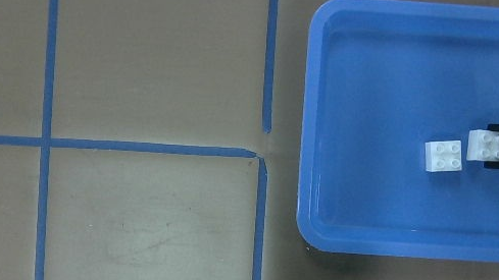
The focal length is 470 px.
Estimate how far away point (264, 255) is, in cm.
52.4
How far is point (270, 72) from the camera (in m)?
0.520
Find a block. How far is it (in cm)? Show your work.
Pixel: (442, 154)
Opposite edges: (426, 156), (460, 156)
Apparent size = 460 - 426 = 34 px
Real size ~ 3.6 cm
Depth = focal length * real size / apparent size = 470 * 3.6 / 34 = 49.8 cm
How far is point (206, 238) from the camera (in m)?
0.524
